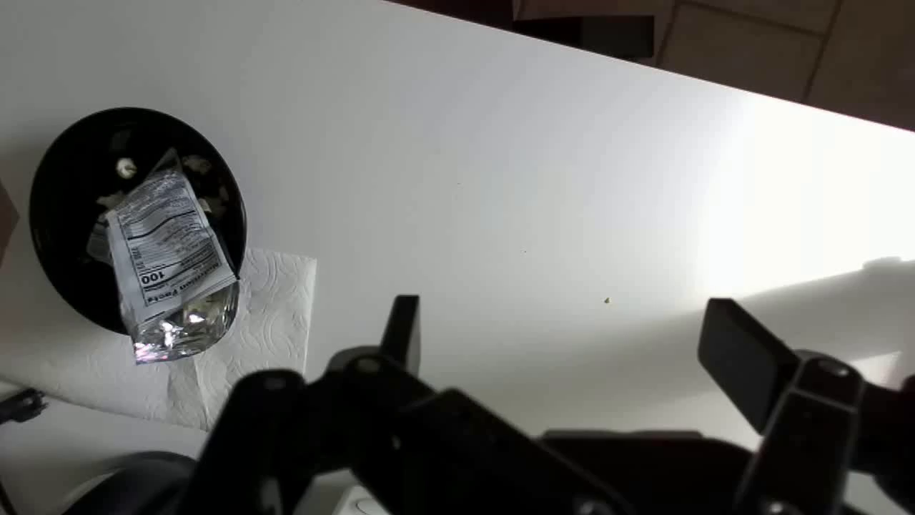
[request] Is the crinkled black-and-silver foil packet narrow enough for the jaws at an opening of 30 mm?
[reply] No.
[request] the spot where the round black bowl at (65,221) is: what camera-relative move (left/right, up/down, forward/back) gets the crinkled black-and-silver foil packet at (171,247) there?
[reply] 112 mm left / 24 mm up / 38 mm forward.
